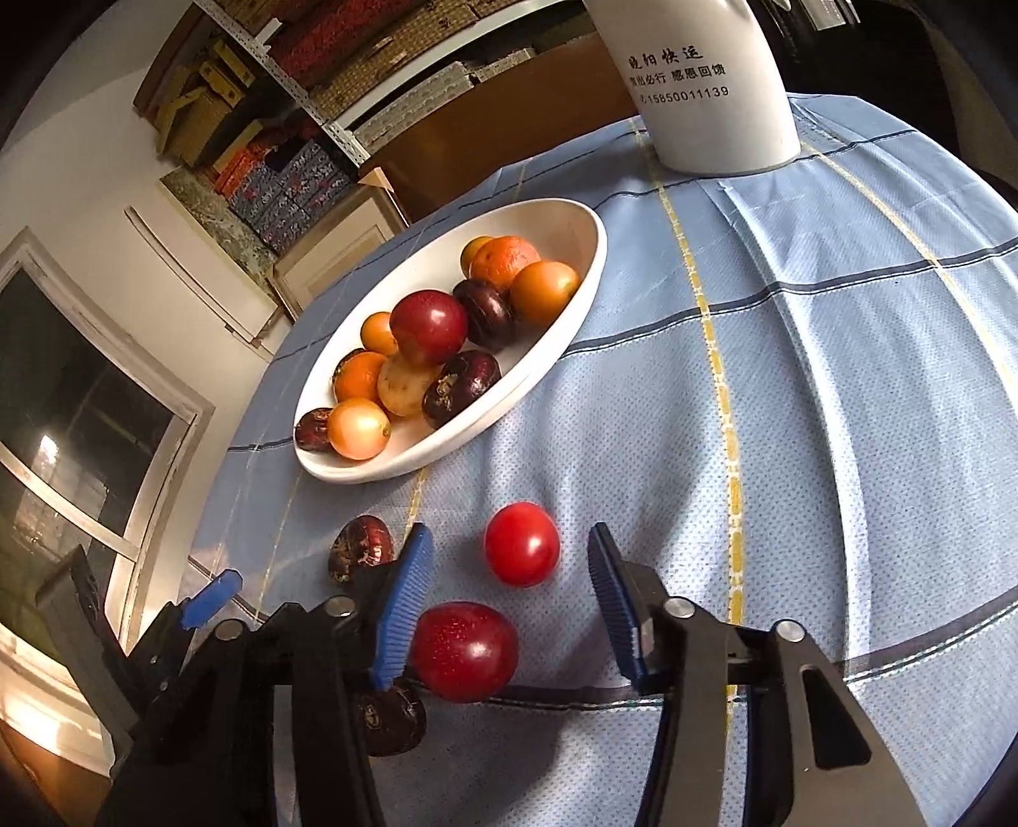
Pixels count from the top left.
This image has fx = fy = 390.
Question: If the image is covered over from the bottom upward, is the white thermos jug hidden before the dark fruit at (468, 375)?
Answer: No.

Question: If this photo were turned upside down, which would then appear lower in it: the dark fruit at (468, 375) or the white thermos jug?
Answer: The white thermos jug.

Question: Told to pick the object farther right in the photo, which should the robot choose: the white thermos jug or the small red tomato at (521, 538)?
Answer: The white thermos jug.

Question: If the white thermos jug must leave the photo by the nearest side, which way does it travel, right or left?
Answer: Right.

Question: Were both items moved onto the same ray from the camera without changing their distances, which would be the occluder, the small red tomato at (521, 538) or the white thermos jug?
Answer: The small red tomato.

